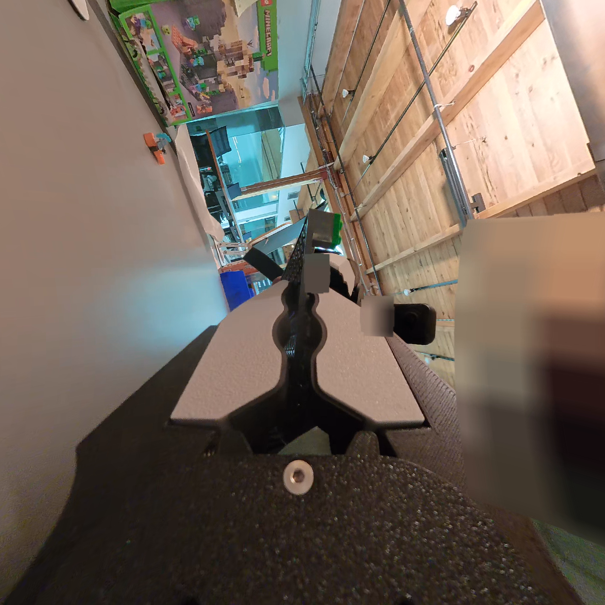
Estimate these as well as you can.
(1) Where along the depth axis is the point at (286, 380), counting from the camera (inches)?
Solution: Somewhere near 3.0 in.
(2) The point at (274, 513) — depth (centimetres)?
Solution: Maybe 4.4 cm.
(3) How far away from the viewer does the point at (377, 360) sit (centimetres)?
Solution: Roughly 8.1 cm from the viewpoint.
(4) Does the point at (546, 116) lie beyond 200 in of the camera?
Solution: Nope
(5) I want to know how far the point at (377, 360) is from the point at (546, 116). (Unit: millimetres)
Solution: Looks like 3236 mm.
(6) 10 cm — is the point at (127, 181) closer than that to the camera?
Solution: Nope
